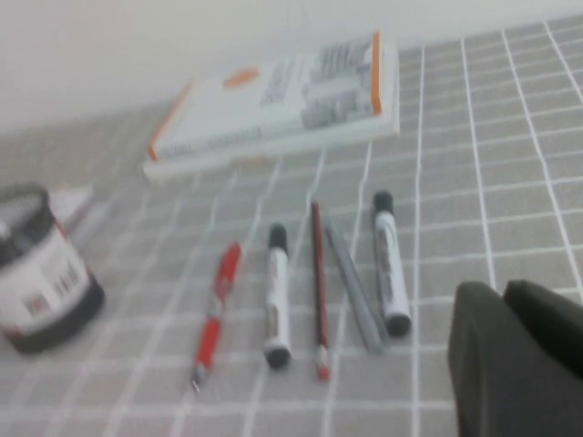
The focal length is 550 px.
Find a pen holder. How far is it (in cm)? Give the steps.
Pixel: (41, 274)
Opposite edges: (51, 209), (51, 344)
Apparent size = 344 − 209 = 135 px
Physical size ≈ 10.6 cm
Depth = focal length × physical size ÷ apparent size = 550 × 10.6 ÷ 135 = 43.2 cm
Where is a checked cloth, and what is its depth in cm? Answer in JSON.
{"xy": [510, 201], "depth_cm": 41.4}
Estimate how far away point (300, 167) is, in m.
0.555
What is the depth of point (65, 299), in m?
0.433
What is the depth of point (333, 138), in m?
0.570
